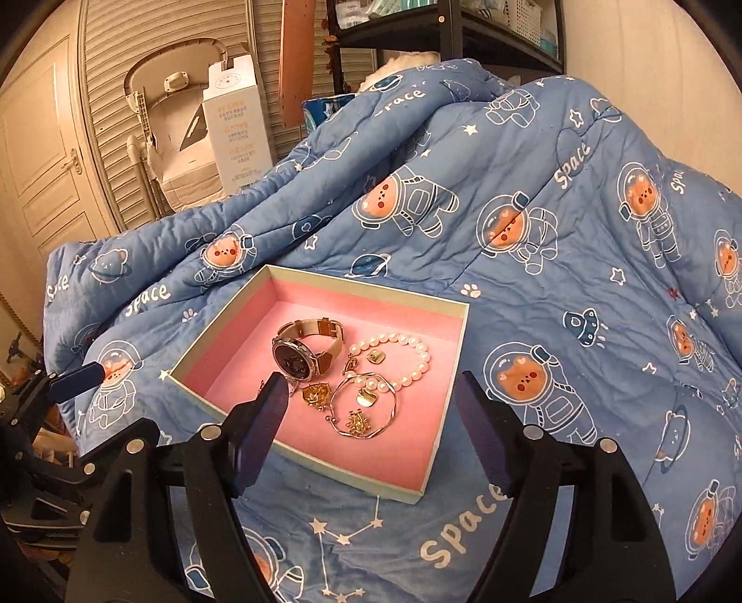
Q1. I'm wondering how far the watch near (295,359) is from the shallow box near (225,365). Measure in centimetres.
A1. 8.4

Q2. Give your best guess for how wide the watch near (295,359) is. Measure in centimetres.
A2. 5.9

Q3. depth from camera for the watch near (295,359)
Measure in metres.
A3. 0.217

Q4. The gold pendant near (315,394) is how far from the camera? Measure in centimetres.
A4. 21.6

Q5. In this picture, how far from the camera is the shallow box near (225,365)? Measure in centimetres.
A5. 24.2

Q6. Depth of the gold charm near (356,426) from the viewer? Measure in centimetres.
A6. 19.7

